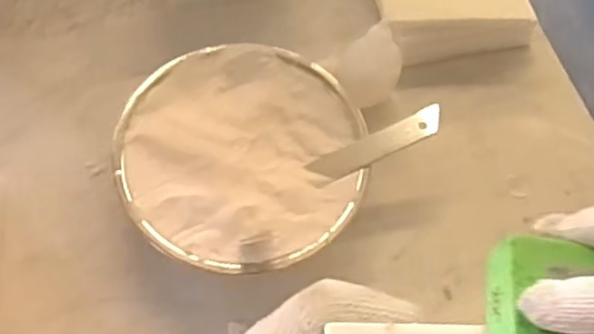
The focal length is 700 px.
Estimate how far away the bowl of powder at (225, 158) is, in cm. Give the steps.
Endpoints: (113, 171), (370, 171)
True size ≈ 15.9 cm
Size in the image = 370 − 113 = 257 px
Distance from the camera = focal length × true size / size in the image = 700 × 15.9 / 257 = 43.3 cm
